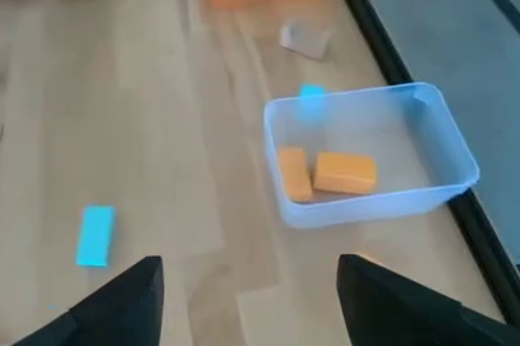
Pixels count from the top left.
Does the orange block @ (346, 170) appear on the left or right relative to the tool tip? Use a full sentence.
The orange block @ (346, 170) lies to the gripper's right.

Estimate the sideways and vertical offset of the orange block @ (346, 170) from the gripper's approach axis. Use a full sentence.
The sideways and vertical offset from the gripper's axis to the orange block @ (346, 170) is 0.125 meters to the right and 0.061 meters down.

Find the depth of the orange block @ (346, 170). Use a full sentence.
Seen from the camera, the orange block @ (346, 170) lies at a depth of 0.436 meters.

